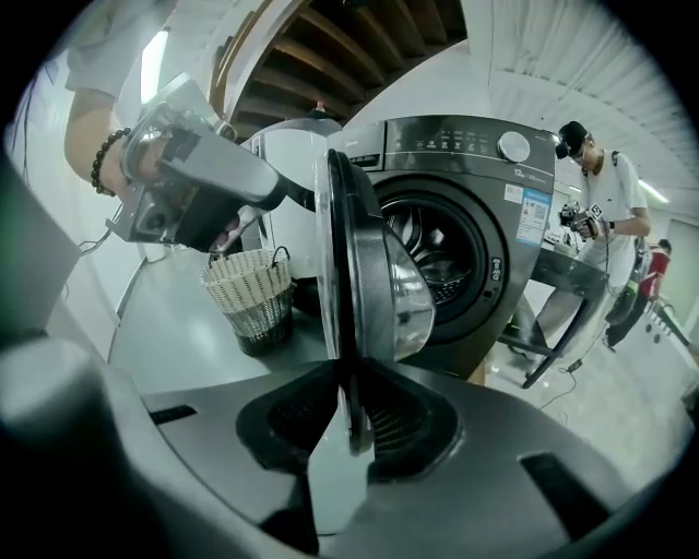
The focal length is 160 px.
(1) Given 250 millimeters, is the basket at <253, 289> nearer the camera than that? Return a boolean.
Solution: false
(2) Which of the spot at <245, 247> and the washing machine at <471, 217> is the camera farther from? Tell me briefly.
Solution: The spot at <245, 247>, by depth.
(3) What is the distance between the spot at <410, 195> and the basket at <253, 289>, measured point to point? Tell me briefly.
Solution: Estimated: 607 millimeters.
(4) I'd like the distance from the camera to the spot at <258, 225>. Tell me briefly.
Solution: Approximately 835 millimeters.
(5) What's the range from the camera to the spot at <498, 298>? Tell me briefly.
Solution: The depth is 327 millimeters.
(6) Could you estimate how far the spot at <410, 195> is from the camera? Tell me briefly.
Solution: It's roughly 366 millimeters from the lens.
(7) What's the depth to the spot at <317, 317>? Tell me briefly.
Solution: It's about 939 millimeters away.
